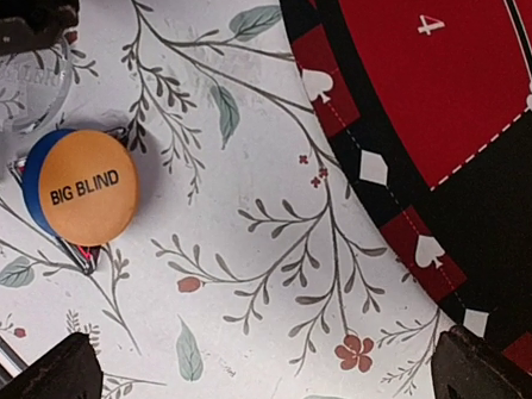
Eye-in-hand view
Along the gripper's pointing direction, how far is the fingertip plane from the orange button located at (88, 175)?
7.5 centimeters.
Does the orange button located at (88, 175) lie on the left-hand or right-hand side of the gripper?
Left.
